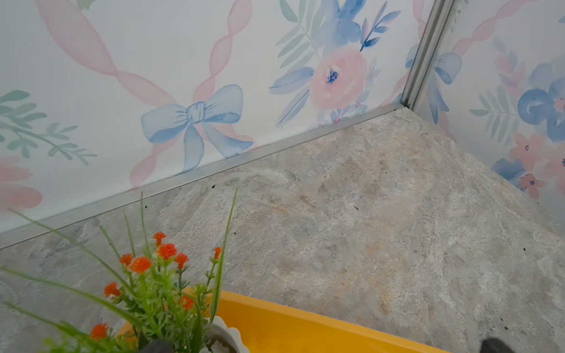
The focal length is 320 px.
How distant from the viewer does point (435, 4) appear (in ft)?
1.935

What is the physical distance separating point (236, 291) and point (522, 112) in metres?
0.576

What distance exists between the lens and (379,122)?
624 millimetres

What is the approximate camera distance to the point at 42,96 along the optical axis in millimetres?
358

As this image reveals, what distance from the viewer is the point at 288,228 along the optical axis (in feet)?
1.400

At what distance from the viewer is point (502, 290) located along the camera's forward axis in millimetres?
378

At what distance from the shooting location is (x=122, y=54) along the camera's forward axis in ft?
1.223

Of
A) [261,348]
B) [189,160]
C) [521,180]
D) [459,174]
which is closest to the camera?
[261,348]

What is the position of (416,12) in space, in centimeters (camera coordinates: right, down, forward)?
(26.2, -29.9, 58.2)

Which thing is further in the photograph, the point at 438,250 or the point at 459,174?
the point at 459,174

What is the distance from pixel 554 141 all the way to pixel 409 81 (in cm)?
31.1

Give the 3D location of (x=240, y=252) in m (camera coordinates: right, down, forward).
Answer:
(-0.047, 0.087, 0.397)

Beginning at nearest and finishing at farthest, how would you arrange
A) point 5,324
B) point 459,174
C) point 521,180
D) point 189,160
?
point 5,324, point 189,160, point 459,174, point 521,180

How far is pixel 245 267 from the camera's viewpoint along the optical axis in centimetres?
38.4

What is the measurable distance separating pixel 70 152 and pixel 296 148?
301 millimetres

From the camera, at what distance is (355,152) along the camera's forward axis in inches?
21.65

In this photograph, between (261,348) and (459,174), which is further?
(459,174)

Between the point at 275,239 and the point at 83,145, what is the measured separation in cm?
24.8

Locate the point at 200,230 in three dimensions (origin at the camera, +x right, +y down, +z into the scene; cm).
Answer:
(-9.9, 6.3, 41.6)

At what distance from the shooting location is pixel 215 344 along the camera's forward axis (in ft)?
0.829

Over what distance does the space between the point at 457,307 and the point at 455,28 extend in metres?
0.513

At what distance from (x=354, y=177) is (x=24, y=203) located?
0.422m
